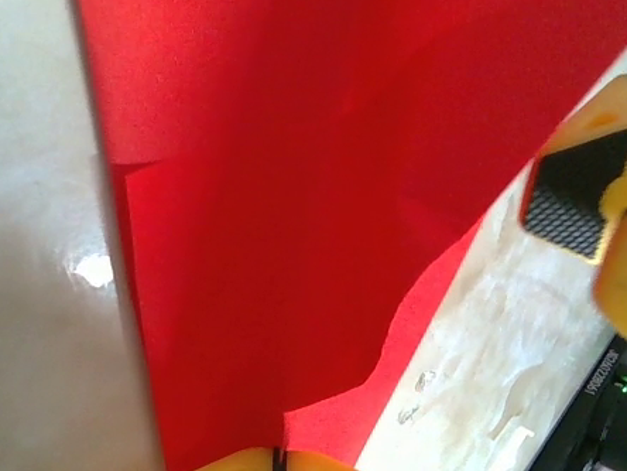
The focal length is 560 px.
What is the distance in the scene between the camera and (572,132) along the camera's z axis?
9.8 centimetres

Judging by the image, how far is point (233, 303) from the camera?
0.289ft

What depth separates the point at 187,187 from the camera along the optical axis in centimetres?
7.6

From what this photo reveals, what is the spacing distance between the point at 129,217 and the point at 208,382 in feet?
0.104

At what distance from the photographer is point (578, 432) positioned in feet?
1.075

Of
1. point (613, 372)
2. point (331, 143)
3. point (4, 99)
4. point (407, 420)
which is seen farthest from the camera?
point (613, 372)

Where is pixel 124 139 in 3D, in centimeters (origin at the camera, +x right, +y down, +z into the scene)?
(-2.3, -1.2, 6.9)

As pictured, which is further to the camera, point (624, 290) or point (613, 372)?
point (613, 372)

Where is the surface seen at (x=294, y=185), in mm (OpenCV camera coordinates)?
(-3, -8, 89)

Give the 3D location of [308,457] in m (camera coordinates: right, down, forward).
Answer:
(-0.001, 0.034, 0.084)

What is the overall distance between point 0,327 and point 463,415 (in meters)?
0.168

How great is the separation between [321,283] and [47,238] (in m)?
0.048

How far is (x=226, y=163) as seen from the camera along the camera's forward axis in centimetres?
8.0

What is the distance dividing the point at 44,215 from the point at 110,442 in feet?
0.120

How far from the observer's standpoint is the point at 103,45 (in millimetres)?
64

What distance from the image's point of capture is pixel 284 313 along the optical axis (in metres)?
0.096

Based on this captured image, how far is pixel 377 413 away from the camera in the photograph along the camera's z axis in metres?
0.143

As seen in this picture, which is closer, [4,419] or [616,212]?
[4,419]

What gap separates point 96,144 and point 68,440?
0.041 meters

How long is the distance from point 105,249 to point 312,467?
0.143 feet

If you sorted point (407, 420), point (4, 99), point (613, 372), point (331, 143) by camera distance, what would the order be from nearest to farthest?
point (4, 99), point (331, 143), point (407, 420), point (613, 372)

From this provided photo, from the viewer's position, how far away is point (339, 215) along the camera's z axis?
3.77 inches
